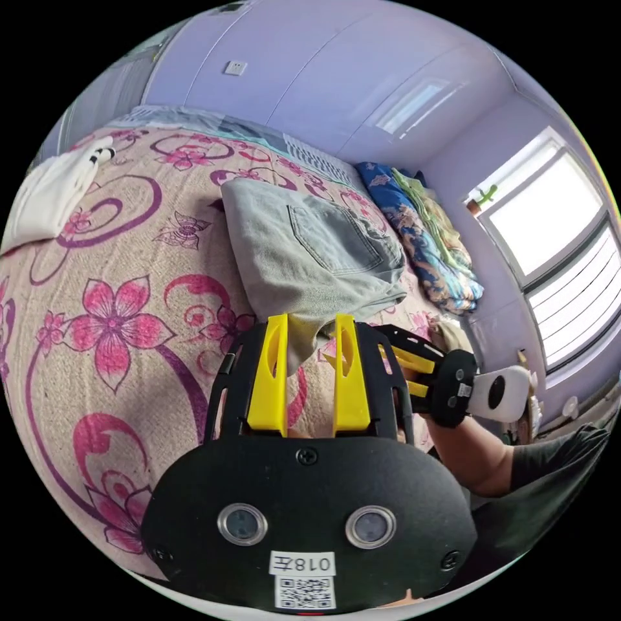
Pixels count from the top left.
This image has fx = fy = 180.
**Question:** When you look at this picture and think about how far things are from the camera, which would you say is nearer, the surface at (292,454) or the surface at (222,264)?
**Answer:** the surface at (292,454)

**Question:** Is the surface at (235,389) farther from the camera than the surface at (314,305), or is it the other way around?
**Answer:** the surface at (314,305)

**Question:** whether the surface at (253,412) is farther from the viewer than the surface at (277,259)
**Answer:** no

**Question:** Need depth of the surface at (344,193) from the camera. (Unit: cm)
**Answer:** 79.3 cm

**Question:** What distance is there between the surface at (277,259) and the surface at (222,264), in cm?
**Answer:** 9.7 cm

